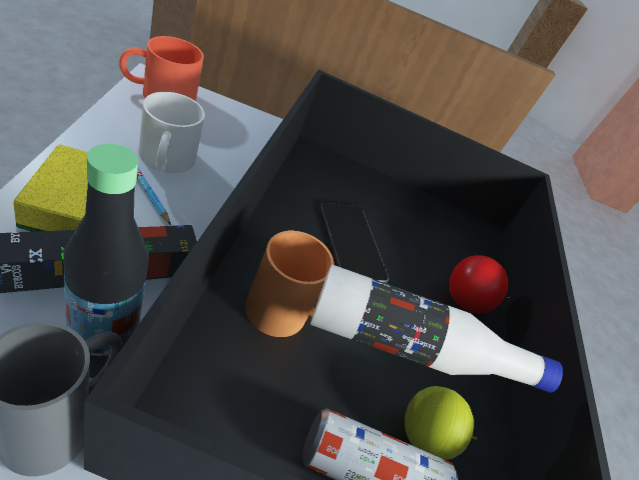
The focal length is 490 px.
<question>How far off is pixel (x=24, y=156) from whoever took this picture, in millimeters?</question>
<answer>1738</answer>
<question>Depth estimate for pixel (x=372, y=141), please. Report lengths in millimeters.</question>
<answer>804</answer>
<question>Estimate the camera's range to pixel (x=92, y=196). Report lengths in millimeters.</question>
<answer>316</answer>
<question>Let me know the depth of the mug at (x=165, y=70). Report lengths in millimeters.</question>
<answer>714</answer>
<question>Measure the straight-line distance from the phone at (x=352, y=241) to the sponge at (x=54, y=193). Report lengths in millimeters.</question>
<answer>368</answer>
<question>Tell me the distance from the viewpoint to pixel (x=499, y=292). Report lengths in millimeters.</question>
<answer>619</answer>
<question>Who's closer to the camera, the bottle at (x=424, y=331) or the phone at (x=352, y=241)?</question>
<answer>bottle</answer>
